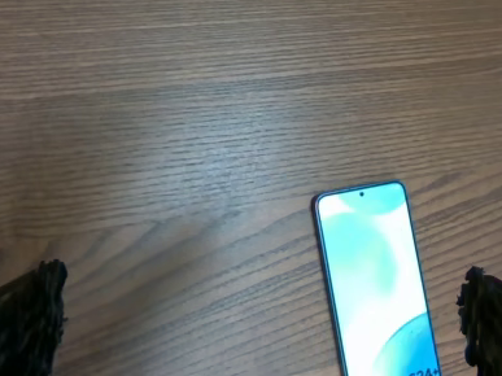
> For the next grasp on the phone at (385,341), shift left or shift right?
Hmm, right.
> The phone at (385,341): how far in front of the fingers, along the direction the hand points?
Still 0.140 m.
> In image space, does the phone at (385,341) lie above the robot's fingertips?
No.
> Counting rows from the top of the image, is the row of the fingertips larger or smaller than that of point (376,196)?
The row number is larger for the fingertips.
